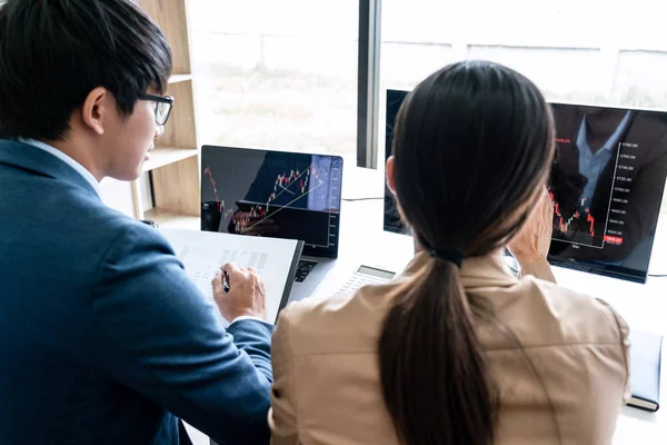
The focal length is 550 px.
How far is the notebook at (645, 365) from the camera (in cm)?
103.3
